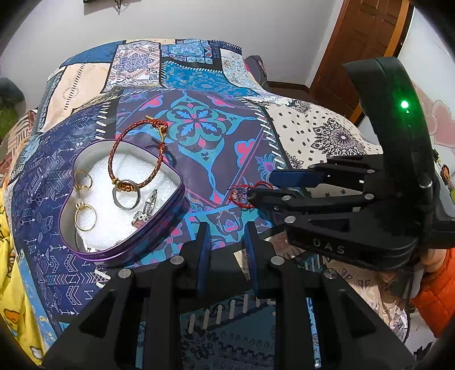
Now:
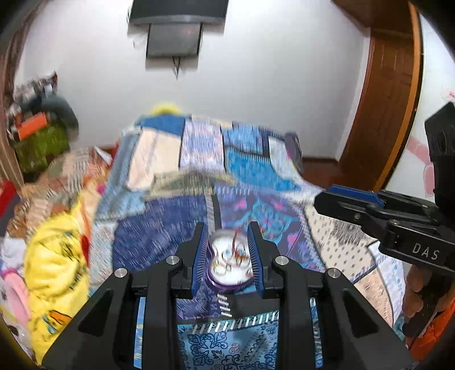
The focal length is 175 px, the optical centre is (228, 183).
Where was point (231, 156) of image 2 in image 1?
[169, 69]
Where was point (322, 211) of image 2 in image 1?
moved
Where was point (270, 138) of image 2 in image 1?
[223, 50]
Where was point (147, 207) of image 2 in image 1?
[39, 143]
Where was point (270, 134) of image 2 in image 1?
[222, 47]
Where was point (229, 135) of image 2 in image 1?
[169, 50]
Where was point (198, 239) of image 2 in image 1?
on the gripper
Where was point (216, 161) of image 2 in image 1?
[150, 76]
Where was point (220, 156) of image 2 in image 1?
[155, 70]
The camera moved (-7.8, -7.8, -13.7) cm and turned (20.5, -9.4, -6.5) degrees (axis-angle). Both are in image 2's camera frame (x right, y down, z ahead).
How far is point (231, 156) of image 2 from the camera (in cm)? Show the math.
Match in image 1: (169, 69)
Lens distortion: too large to triangulate
Depth ≈ 68.6 cm
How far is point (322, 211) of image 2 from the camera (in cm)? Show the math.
Match in image 1: it moved, so can't triangulate
Depth ≈ 12.2 cm
